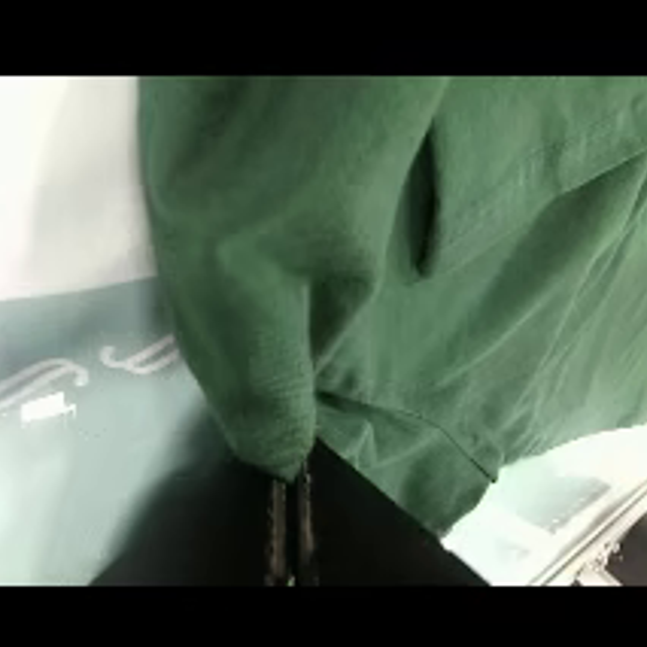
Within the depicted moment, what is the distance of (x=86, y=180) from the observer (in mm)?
136

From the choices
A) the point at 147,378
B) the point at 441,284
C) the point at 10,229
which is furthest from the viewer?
the point at 441,284

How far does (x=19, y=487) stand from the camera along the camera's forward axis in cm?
15.7

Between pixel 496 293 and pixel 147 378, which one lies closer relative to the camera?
pixel 147 378

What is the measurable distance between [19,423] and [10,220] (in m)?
0.045

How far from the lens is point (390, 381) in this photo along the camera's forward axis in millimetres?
242

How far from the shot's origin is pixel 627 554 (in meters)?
0.667

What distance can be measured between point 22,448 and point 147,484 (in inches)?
1.62

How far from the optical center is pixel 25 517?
0.162m

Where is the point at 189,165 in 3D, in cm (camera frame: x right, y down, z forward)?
(-2.7, -3.3, 15.0)

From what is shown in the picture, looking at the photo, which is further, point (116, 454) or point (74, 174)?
point (116, 454)

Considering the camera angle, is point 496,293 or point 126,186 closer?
point 126,186

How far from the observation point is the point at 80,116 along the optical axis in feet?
0.425

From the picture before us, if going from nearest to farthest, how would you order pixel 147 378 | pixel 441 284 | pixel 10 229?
pixel 10 229
pixel 147 378
pixel 441 284

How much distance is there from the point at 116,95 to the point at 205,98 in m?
0.018

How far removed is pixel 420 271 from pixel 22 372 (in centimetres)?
12.7

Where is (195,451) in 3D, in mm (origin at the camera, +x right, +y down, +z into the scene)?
(-34, 34, 194)

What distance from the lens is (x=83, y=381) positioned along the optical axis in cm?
15.7

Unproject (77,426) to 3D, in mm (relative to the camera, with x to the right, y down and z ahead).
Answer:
(-55, 23, 161)

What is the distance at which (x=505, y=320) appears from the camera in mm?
267

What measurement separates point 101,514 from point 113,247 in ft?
0.237

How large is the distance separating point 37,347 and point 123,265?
0.024 m

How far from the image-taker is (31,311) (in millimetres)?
140
